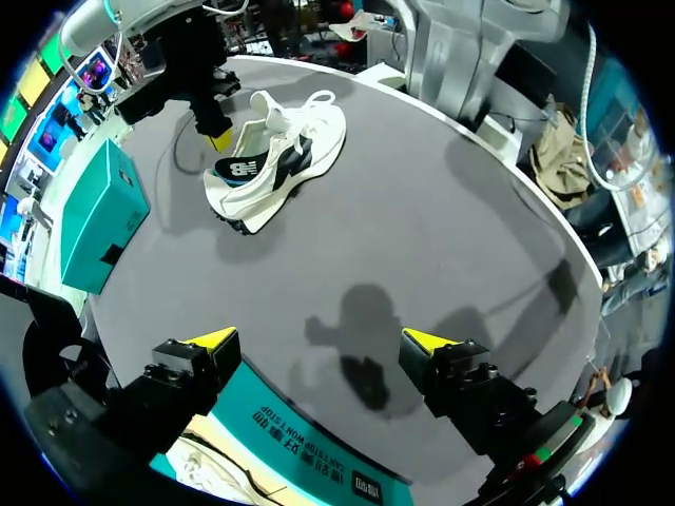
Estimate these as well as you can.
**How far away from the viewer does the point at 240,368 sit? Tell me briefly.**
About 10.5 in from the camera.

**What's the z-distance of the point at 481,132 from the camera? Tell me briefly.**
That's 26.2 in.

**Is the point at 507,316 nearer than 20 in to the camera or not?**
Yep

**Find the depth of the point at 449,143. Tell me briefly.**
Looks like 15.1 in.

**Depth difference? the point at 355,163 vs. the point at 482,318. Tell me briefly.**
The point at 355,163 is farther by 3.9 in.

